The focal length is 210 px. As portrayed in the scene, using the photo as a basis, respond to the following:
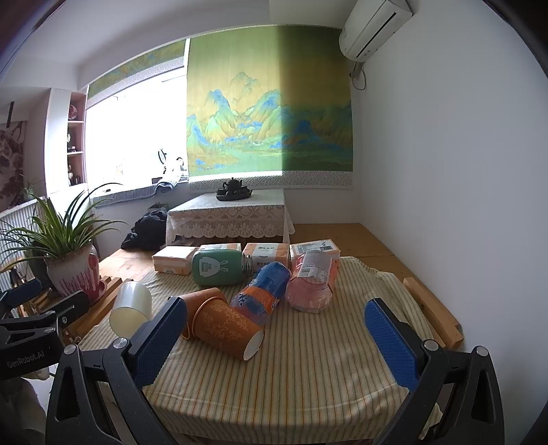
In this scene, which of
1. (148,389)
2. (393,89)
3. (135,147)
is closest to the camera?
(148,389)

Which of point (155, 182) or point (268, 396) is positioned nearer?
point (268, 396)

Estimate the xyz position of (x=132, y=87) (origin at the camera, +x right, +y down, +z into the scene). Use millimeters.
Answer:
(-1485, -1557, 1387)

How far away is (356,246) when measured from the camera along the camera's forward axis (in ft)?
4.462

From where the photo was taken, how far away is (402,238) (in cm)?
111.0

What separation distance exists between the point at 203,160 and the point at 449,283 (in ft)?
6.300

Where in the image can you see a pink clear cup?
(313, 280)

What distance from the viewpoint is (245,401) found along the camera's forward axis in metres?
0.194

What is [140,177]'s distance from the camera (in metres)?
2.366

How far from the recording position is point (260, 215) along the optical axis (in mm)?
1132

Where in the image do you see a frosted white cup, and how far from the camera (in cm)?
(131, 308), 24.9 cm

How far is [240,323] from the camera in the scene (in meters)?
0.256

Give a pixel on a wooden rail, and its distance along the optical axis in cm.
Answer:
[433, 309], 33.4 cm

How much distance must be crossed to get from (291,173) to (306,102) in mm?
634

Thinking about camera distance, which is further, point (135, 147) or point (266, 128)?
point (135, 147)

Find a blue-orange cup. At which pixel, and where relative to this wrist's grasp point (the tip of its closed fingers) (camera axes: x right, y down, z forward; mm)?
[263,296], offset (-19, 54, 187)

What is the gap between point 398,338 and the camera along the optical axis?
2.61 inches

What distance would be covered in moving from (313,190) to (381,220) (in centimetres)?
62.4

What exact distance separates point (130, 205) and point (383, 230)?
233.6cm

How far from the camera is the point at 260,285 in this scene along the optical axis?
1.092 ft

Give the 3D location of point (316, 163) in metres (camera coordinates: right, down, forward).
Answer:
(0.340, -0.615, 1.666)
